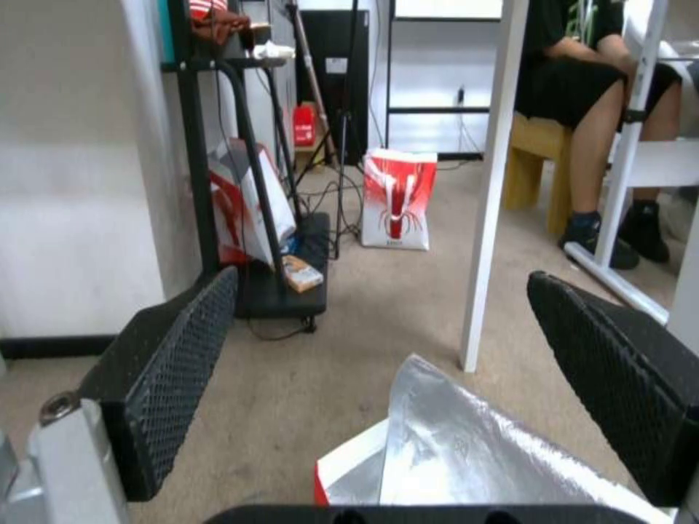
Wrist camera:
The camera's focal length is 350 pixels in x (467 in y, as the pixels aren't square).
(1) How far back from the lens is the point at 643,115 in inches? No need to be exact. Don't use digits.
Solution: forty-four inches
(2) Looking at this photo, is the point at 383,35 or the point at 528,244 farther from where the picture was taken?
Solution: the point at 383,35
(3) Not the pixel distance, the real one: how far is the point at 325,338 from the point at 142,445 in inches? No need to be exact. Don't use digits.
Solution: forty inches
(4) depth from camera for the point at 142,445
Answer in inches. No need to be exact. Don't use digits.
Solution: three inches
(5) How much more distant than the point at 216,177 is the point at 637,37 in inches? No need to be exact. Don't use digits.
Solution: seventeen inches
(6) Q: distance between the point at 643,115 and the point at 216,177 in inches? No need to be exact. Don't use digits.
Solution: fifty-three inches
(7) How far are the point at 383,35 and the point at 637,37 from each other in inches? No need to be exact. Don't use digits.
Solution: sixty-four inches
